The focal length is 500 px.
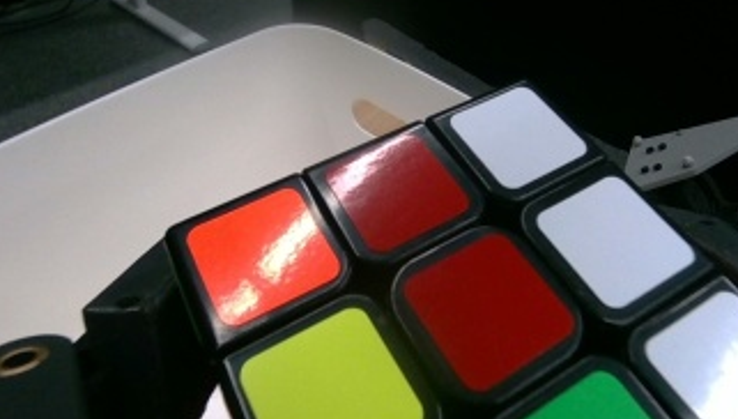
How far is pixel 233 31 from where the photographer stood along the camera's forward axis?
5.877 feet

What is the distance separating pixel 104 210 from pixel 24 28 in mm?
1836

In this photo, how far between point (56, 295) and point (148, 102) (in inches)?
4.50

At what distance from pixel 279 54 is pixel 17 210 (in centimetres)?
16.4

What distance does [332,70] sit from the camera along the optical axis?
0.323 meters

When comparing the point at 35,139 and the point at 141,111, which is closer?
the point at 35,139

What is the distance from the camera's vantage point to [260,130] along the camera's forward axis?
0.337 meters

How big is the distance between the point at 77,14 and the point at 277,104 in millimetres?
1843

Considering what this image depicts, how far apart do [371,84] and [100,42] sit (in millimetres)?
1697

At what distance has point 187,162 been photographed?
0.304 m

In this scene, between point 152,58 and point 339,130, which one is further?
point 152,58

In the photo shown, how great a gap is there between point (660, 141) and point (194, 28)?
1.798 m

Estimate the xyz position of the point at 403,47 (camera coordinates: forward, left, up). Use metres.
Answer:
(1.816, -0.128, 0.596)

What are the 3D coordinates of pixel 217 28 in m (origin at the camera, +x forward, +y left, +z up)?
(1.798, 0.543, 0.649)

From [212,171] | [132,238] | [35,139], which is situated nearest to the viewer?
[35,139]

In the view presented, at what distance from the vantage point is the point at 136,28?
5.743ft

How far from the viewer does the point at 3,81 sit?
1.491 m

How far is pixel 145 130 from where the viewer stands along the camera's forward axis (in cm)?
27.0

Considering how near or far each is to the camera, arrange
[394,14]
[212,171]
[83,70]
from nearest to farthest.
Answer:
[212,171] → [394,14] → [83,70]

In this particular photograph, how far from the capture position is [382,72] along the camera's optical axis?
30.0 centimetres

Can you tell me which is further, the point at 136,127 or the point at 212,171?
the point at 212,171

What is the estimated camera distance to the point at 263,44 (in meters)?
0.302

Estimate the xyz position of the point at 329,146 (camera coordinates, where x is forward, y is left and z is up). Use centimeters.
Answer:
(36.6, 2.8, 4.6)
